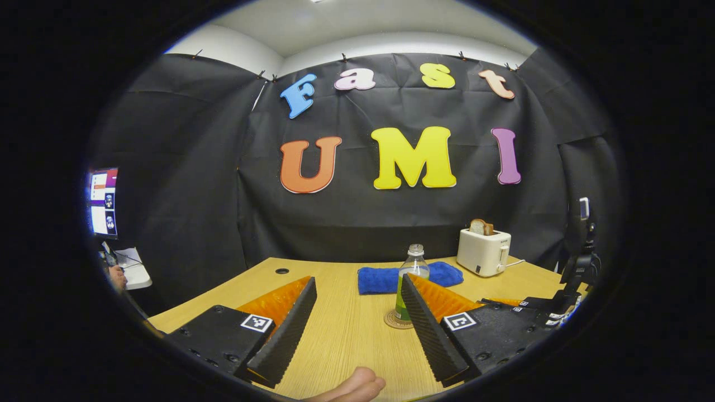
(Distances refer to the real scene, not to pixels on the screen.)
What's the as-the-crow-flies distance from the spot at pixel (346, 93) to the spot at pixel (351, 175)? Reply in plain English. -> A string stretched from the spot at pixel (346, 93) to the spot at pixel (351, 175) would measure 49.1 centimeters.
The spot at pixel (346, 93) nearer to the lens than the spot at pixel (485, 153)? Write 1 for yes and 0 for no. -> 0
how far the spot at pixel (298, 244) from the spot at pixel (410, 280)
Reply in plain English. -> The real-world distance between the spot at pixel (298, 244) and the spot at pixel (410, 280) is approximately 67.9 centimeters.
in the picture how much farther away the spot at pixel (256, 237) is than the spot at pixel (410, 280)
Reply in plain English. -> Compared with the spot at pixel (410, 280), the spot at pixel (256, 237) is farther from the lens by 62.4 centimeters.
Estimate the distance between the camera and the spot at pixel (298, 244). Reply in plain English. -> The distance between the camera and the spot at pixel (298, 244) comes out to 72.6 centimeters.
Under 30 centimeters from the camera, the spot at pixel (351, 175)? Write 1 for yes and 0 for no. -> 0
